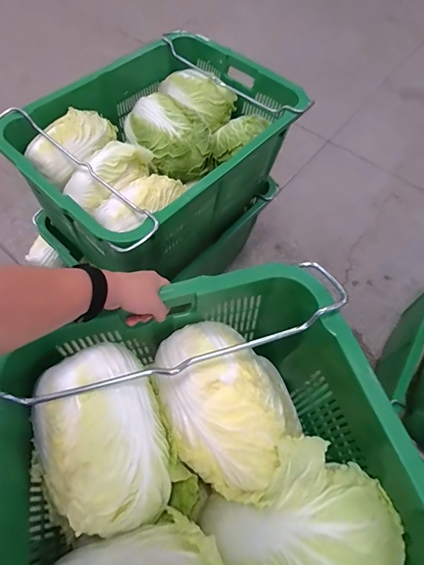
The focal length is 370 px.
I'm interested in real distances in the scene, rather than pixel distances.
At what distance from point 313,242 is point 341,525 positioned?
1284mm

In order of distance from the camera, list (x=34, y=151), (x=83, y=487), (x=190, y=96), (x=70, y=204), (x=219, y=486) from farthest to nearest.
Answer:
1. (x=190, y=96)
2. (x=34, y=151)
3. (x=70, y=204)
4. (x=219, y=486)
5. (x=83, y=487)

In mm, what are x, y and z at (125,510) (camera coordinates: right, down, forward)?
(-105, 271, 473)

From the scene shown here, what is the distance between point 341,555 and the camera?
0.46 m

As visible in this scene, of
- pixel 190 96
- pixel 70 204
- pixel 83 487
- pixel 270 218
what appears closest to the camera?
pixel 83 487

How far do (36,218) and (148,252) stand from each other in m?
0.52

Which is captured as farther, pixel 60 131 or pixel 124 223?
pixel 60 131

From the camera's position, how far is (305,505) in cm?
48.6

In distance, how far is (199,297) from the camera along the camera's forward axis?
0.55 m

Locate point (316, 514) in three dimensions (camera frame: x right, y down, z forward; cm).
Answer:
(12.2, 27.0, 47.9)

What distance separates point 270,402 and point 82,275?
307 millimetres

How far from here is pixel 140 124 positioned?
37.80 inches

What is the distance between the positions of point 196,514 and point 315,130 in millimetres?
1931

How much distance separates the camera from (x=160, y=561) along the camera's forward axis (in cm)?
44.1

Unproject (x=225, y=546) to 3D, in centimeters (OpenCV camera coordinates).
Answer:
(1.4, 32.2, 50.0)

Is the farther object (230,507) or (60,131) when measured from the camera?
(60,131)

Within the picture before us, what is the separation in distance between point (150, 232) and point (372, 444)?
485 millimetres

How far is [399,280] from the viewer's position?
4.919 feet

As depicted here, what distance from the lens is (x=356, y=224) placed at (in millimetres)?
1647

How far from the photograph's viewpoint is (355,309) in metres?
1.47

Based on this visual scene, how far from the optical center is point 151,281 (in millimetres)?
522

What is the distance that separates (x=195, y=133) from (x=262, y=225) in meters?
0.82

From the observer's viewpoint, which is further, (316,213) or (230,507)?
(316,213)
